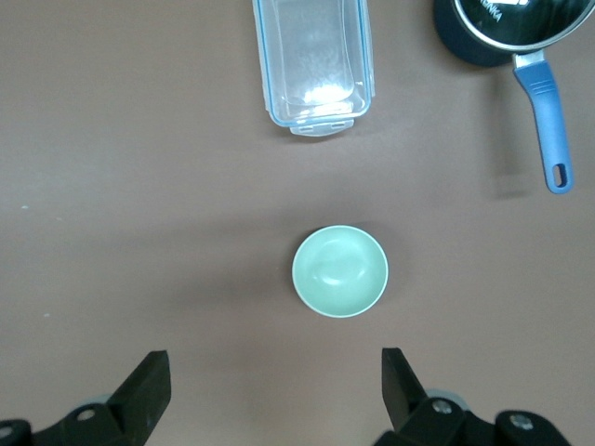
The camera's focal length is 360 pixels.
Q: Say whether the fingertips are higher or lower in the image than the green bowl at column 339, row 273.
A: lower
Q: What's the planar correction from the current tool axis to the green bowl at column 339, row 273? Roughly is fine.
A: 76 mm right, then 60 mm down
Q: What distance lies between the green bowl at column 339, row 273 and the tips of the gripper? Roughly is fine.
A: approximately 394 mm
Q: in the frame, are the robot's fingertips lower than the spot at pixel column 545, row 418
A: no
